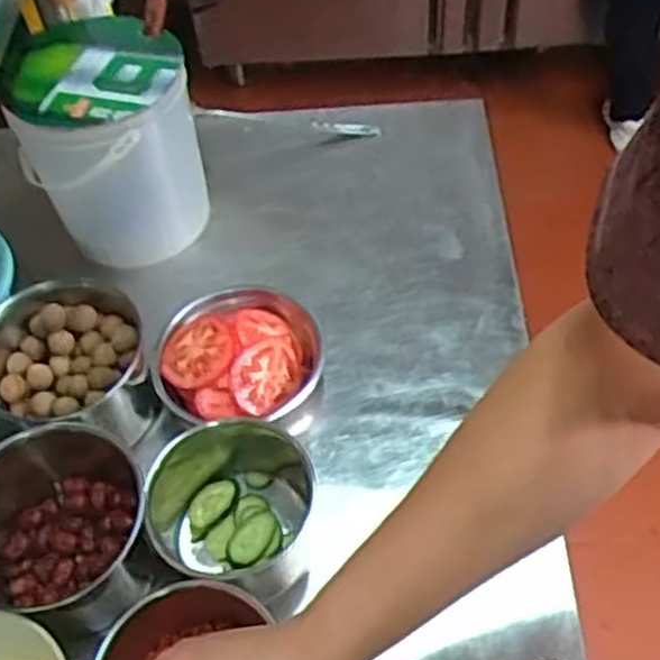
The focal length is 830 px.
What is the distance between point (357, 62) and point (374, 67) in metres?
0.049

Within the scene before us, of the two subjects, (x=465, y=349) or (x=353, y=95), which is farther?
(x=353, y=95)

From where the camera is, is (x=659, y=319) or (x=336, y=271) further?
(x=336, y=271)

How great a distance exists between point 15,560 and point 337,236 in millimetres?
465

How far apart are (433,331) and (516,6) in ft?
4.656

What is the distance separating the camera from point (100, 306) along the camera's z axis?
78.6cm

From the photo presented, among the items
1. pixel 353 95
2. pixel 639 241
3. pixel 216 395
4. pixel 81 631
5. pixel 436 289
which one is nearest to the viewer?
pixel 639 241

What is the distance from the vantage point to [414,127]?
3.295 feet

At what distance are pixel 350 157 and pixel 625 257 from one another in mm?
691

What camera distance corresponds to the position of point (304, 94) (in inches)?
80.67

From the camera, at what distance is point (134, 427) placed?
0.798 meters

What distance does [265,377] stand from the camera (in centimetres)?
76.6

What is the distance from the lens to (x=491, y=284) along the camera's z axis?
2.876ft

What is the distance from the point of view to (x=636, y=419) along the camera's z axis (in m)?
0.451

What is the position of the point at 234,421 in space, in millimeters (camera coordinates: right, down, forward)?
(-80, 76, 691)

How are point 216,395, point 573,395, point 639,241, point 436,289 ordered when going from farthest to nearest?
point 436,289
point 216,395
point 573,395
point 639,241

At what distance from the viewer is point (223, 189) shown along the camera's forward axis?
37.14 inches

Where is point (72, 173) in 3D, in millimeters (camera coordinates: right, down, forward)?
(-248, -151, 795)

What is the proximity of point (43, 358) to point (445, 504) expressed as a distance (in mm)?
460

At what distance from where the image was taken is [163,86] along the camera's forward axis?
2.563 ft

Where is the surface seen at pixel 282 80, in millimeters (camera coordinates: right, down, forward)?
(-115, -604, 2003)

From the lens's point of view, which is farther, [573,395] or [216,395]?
[216,395]

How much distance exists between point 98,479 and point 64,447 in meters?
0.043
